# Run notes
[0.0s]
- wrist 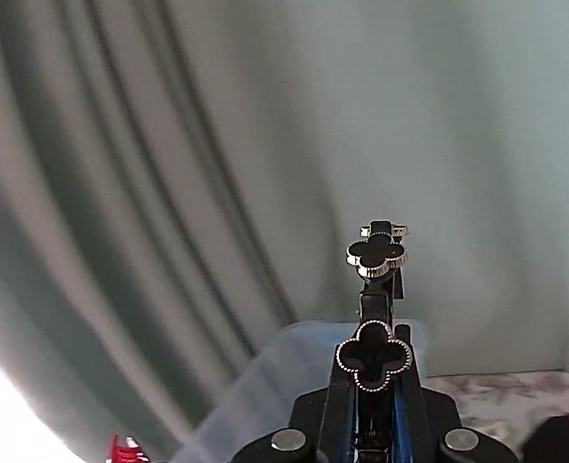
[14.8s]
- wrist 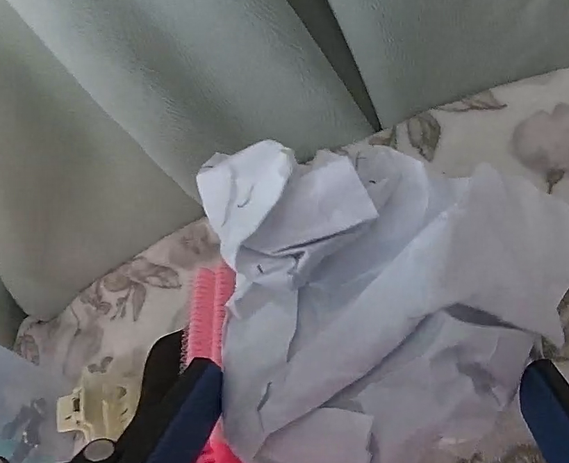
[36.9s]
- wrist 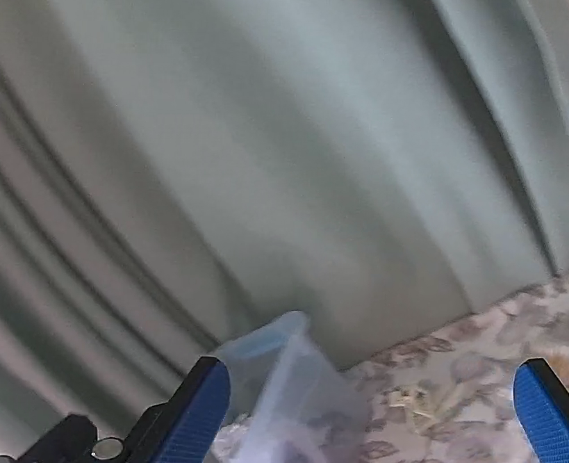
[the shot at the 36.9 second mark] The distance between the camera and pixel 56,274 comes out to 53 cm.
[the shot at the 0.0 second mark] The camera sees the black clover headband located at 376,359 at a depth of 10 cm.
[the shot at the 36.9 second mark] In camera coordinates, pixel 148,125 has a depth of 47 cm.
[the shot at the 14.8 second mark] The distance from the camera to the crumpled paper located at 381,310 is 9 cm.
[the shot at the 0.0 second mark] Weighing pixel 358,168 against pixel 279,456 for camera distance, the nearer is pixel 279,456.
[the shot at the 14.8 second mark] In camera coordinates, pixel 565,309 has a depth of 13 cm.
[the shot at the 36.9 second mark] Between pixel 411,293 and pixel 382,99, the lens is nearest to pixel 382,99.
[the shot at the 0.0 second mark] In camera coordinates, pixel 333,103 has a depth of 42 cm.
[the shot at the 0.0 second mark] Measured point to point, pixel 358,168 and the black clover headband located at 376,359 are 36 cm apart.
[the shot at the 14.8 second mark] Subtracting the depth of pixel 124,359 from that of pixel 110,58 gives -11 cm.
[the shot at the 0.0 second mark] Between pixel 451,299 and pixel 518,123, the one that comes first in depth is pixel 518,123.
